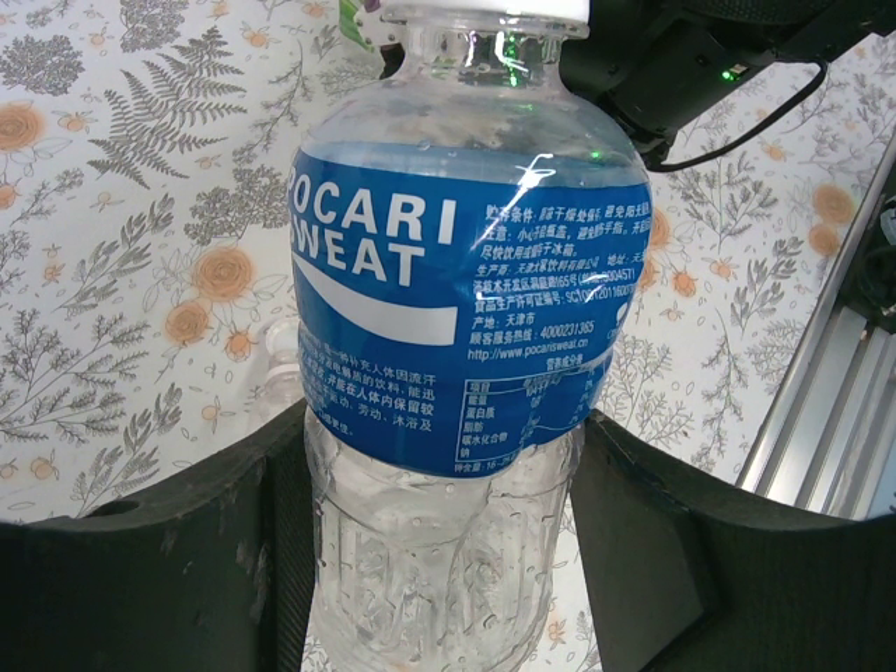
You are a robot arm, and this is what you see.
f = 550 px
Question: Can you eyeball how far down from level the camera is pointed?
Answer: about 70°

